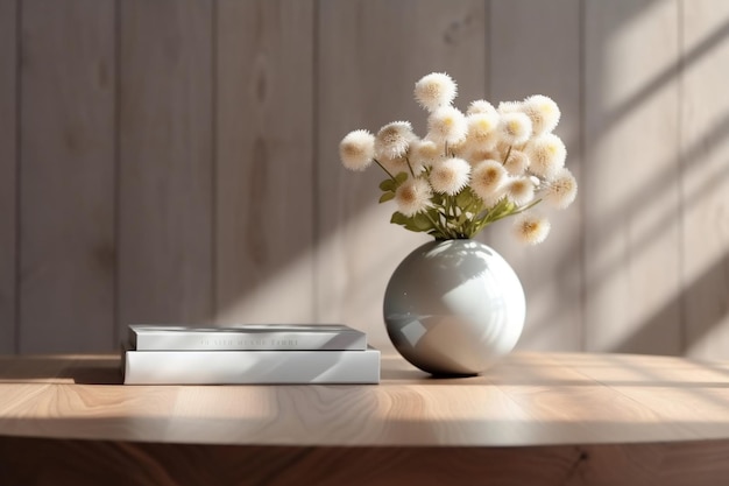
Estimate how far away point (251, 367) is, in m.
1.116
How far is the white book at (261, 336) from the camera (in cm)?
112.6
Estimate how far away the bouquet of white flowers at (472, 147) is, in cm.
119.7
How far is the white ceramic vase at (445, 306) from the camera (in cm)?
119.9
